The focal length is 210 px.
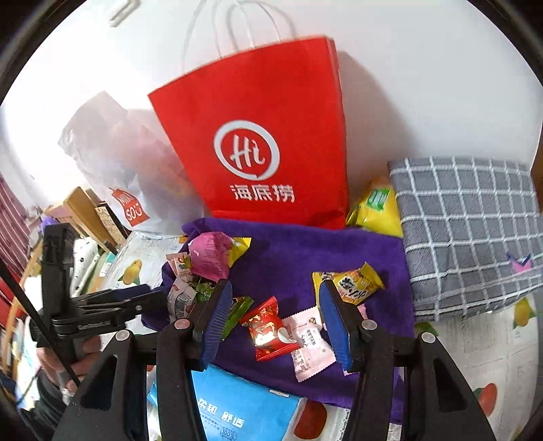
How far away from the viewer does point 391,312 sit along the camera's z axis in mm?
198

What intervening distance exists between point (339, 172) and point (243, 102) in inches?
5.17

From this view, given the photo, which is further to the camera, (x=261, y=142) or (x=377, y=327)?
(x=261, y=142)

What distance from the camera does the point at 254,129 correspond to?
20.8 cm

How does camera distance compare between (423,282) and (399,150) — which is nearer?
(423,282)

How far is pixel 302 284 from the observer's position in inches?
10.58

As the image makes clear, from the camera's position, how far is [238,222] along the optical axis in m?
0.330

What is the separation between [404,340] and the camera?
0.217 feet

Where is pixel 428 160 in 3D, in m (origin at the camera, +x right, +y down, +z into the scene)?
(0.230, -0.105, 0.239)

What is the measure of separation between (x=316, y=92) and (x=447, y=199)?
233mm

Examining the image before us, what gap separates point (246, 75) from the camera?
6.36 inches

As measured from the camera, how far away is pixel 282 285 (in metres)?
0.276

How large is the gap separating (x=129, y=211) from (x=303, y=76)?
389mm

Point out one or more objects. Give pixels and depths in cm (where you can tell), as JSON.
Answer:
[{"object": "blue tissue pack", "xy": [244, 406], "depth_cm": 13.4}, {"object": "red candy packet", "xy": [267, 332], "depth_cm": 20.7}, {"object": "grey checked cloth", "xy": [467, 231]}, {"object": "pale pink packet", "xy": [310, 346], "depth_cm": 19.6}, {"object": "red paper bag", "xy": [264, 135], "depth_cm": 21.1}, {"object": "yellow pouch", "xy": [377, 210], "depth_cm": 26.7}]

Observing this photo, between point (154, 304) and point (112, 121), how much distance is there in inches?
11.14

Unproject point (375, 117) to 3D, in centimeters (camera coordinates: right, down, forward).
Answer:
(15.0, -17.0, 25.5)

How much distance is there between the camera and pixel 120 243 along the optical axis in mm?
727

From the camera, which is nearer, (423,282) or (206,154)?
(423,282)
